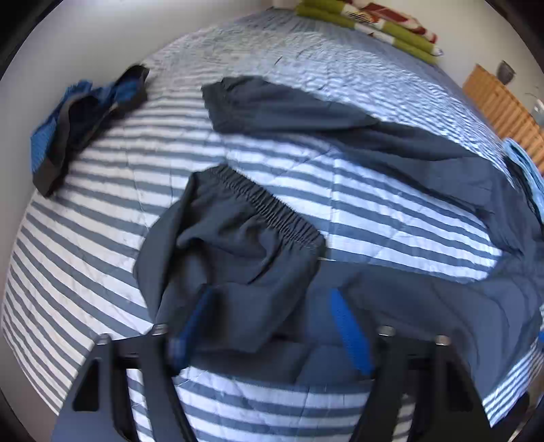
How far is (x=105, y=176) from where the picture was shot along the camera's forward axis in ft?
0.585

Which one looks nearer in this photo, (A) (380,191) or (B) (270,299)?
(B) (270,299)

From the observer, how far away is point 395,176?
7.87 inches

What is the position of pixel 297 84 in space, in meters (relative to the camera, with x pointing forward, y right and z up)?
(0.271, 0.038, 0.231)

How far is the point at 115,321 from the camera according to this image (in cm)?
12.5

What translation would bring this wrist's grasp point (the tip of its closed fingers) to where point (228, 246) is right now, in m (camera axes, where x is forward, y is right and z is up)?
(0.014, -0.031, 0.025)

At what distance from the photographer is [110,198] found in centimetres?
16.8

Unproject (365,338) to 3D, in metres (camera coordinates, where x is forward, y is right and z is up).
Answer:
(0.069, 0.036, -0.041)

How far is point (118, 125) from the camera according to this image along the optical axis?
21.3cm

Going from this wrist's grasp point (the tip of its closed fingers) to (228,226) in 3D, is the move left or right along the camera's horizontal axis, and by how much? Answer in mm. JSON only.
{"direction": "left", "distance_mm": 32}

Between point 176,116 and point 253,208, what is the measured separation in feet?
0.584

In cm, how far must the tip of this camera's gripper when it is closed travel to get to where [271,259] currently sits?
2.3

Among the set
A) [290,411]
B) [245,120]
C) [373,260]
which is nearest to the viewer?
[290,411]

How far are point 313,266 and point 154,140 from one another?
21.9 centimetres

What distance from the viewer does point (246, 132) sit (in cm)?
21.1

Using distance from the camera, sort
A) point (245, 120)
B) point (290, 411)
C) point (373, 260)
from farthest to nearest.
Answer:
point (245, 120), point (373, 260), point (290, 411)

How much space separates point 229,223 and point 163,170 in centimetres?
10.2

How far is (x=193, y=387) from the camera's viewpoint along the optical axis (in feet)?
0.374

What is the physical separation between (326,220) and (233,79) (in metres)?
0.218

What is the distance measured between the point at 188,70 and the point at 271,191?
0.315 metres

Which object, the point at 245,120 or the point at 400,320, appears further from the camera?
the point at 245,120

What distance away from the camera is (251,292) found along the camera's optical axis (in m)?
0.132

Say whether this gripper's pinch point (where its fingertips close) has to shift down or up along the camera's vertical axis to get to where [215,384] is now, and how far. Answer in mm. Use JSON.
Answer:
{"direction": "down", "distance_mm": 74}

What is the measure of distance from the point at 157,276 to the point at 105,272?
0.231ft

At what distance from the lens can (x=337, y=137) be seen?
208 millimetres

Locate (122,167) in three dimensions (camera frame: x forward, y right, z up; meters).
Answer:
(0.184, -0.169, 0.072)
